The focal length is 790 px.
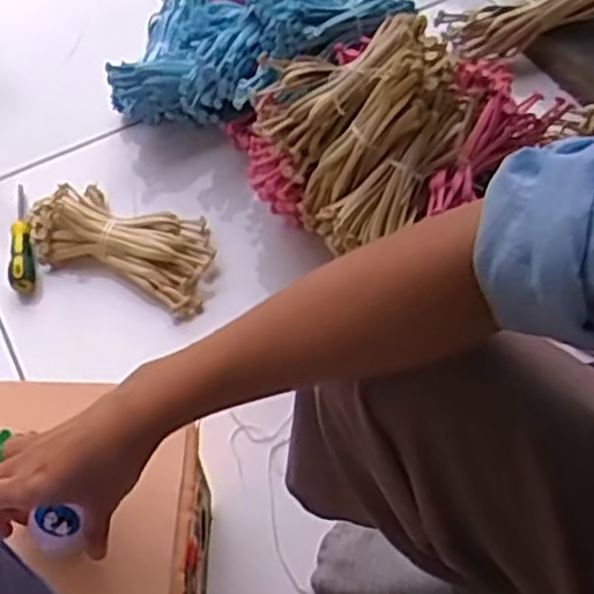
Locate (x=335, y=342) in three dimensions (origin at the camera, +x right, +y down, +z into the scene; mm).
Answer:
(19, 23, 396)

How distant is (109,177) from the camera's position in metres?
1.06

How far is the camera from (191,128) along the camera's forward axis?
3.294 feet

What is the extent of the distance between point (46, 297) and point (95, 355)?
0.09m

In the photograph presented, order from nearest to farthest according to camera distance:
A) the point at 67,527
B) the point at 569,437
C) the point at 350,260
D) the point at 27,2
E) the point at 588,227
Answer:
the point at 588,227, the point at 350,260, the point at 569,437, the point at 67,527, the point at 27,2

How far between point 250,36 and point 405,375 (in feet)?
1.97

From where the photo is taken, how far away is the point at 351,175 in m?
0.80

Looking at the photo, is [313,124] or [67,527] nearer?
[67,527]

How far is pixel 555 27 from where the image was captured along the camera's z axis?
39.31 inches

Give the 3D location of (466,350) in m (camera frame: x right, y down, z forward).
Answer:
(0.084, 0.027, 0.405)

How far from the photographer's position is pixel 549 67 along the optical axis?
1.02 metres

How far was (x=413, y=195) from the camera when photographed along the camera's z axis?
31.46 inches

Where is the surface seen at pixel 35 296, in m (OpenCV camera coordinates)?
(-0.293, -0.001, 0.872)

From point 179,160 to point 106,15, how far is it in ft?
1.05

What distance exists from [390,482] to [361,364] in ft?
0.28

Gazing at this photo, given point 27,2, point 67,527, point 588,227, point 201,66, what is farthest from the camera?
point 27,2

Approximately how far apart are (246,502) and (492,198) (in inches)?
19.62

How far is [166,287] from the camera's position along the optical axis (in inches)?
33.60

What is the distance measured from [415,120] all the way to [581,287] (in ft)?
1.60

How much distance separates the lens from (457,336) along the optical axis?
39.9cm

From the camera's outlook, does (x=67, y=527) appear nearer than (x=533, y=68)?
Yes

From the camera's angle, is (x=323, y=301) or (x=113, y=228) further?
(x=113, y=228)

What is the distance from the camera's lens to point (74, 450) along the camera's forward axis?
438mm
